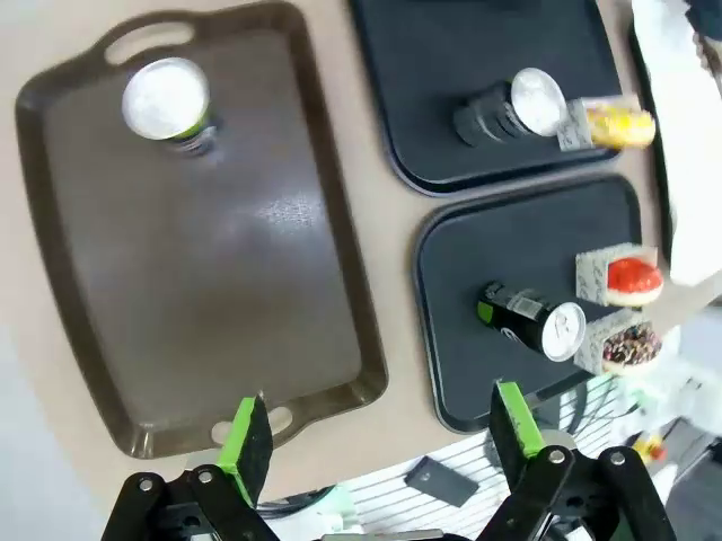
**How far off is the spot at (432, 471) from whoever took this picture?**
652 millimetres

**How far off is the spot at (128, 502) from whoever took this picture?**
78 millimetres

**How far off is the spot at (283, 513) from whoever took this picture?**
555 millimetres

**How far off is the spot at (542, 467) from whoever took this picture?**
88 millimetres

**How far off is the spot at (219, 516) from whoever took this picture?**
78 millimetres

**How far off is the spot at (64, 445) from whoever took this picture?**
340 millimetres

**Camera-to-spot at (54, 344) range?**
317 millimetres

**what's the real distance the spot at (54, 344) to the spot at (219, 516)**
367 millimetres

